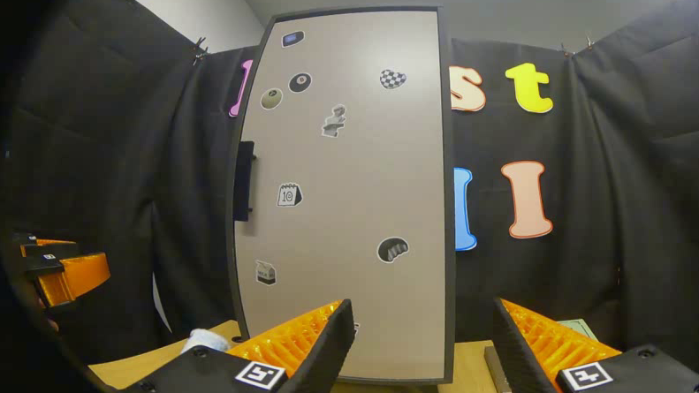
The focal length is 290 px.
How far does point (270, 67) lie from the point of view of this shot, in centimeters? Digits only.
50.7

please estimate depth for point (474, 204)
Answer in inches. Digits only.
36.9

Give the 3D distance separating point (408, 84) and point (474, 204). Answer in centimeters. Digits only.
66.6

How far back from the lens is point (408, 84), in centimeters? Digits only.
43.1

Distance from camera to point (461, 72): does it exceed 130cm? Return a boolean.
False

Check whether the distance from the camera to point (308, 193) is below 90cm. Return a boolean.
True

